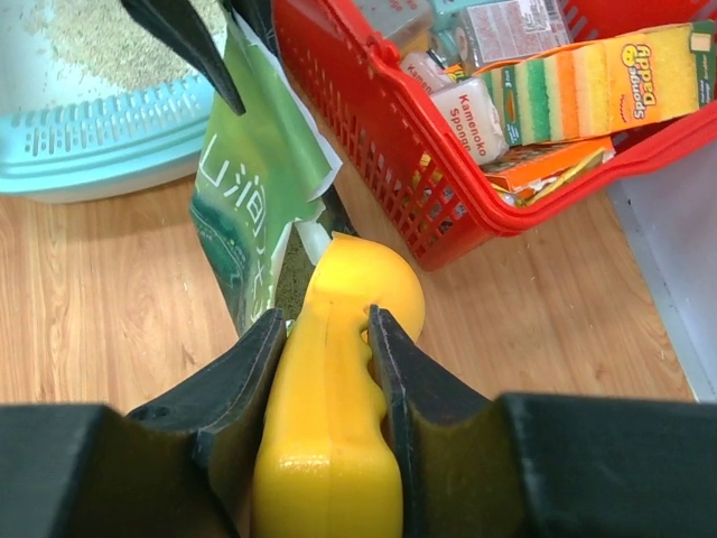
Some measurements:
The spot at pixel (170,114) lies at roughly 0.434m from the camera.
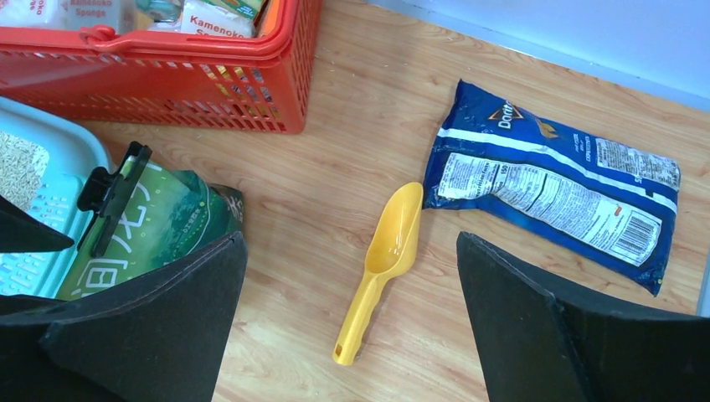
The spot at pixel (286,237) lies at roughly 0.475m from the camera.
